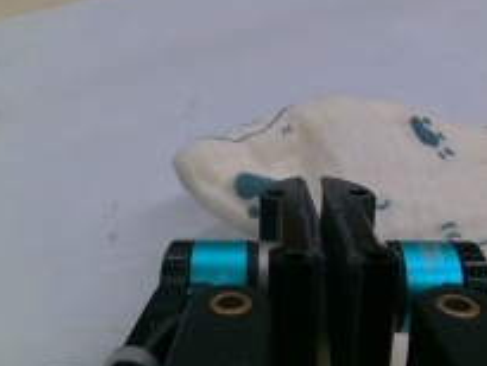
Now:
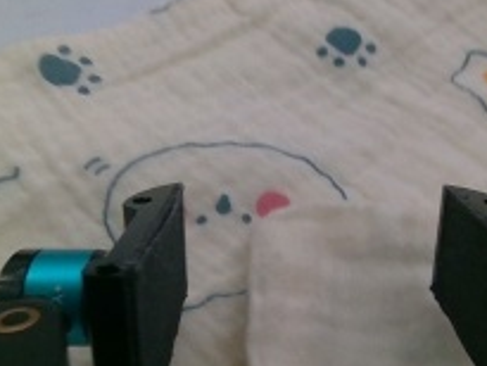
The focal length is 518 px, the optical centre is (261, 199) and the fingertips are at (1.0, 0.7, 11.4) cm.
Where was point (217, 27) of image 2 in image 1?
out of view
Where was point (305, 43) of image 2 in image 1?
out of view
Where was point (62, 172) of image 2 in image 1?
[423, 223]
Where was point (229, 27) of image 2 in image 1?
out of view
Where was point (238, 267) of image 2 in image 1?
out of view
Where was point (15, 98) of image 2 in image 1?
[393, 138]
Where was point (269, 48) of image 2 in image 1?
out of view
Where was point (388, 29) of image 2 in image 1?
out of view
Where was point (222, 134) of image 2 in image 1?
out of view
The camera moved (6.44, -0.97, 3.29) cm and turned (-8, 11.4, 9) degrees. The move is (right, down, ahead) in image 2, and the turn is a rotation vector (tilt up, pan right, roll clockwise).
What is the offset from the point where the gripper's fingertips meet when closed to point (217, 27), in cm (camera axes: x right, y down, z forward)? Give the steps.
Same point in image 1: out of view, so can't triangulate
Depth ≈ 16.3 cm
Right of the camera = (x - centre x) · depth / focal length = (217 - 261) · 16.3 / 518 = -1.4 cm
Down from the camera = (y - centre y) · depth / focal length = (27 - 199) · 16.3 / 518 = -5.4 cm
Offset = (right, down, depth) - fingertips = (-1.4, -5.4, 16.3) - (1.0, 0.7, 11.4) = (-2.4, -6.1, 4.9) cm
Is that point where the fingertips would close? no
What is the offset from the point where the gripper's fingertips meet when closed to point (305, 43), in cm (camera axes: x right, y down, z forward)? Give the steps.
Same point in image 1: out of view, so can't triangulate
Depth ≈ 16.2 cm
Right of the camera = (x - centre x) · depth / focal length = (305 - 261) · 16.2 / 518 = 1.4 cm
Down from the camera = (y - centre y) · depth / focal length = (43 - 199) · 16.2 / 518 = -4.9 cm
Offset = (right, down, depth) - fingertips = (1.4, -4.9, 16.2) - (1.0, 0.7, 11.4) = (0.4, -5.6, 4.8) cm
Is that point where the fingertips would close? no
